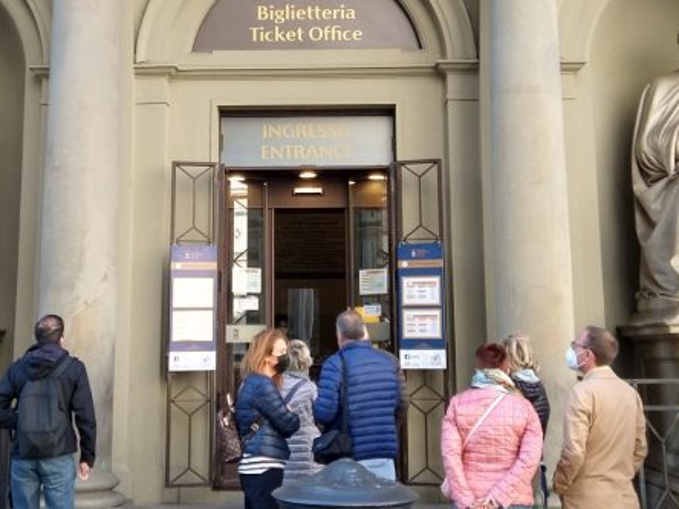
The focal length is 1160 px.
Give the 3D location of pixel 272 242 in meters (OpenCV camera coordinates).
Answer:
(-0.62, -0.12, 10.73)

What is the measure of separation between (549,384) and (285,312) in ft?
9.36

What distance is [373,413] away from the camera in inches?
278

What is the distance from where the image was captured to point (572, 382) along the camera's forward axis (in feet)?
28.5

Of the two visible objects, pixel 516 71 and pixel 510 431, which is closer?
pixel 510 431

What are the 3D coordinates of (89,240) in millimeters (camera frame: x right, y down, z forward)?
(-1904, -108, 8798)

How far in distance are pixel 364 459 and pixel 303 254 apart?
12.7 feet

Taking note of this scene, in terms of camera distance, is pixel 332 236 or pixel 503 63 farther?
pixel 332 236

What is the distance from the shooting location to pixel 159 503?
9.99m

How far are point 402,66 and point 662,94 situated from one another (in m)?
2.29

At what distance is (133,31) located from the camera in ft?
33.7

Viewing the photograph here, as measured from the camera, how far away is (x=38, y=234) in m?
10.2

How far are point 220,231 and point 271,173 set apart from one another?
770 mm

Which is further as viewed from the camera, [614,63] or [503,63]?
[614,63]

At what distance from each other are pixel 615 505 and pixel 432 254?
428cm

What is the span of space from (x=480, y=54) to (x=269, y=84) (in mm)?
1929

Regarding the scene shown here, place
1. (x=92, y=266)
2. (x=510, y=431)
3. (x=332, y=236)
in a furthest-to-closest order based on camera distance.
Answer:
(x=332, y=236) → (x=92, y=266) → (x=510, y=431)

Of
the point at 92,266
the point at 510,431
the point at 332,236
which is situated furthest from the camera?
the point at 332,236

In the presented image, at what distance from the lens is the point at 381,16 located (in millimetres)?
10600

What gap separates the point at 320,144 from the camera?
10568mm

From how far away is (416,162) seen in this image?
33.9 ft

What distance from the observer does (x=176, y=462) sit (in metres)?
10.1

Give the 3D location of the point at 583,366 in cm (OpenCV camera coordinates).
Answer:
(126, 57, 613)
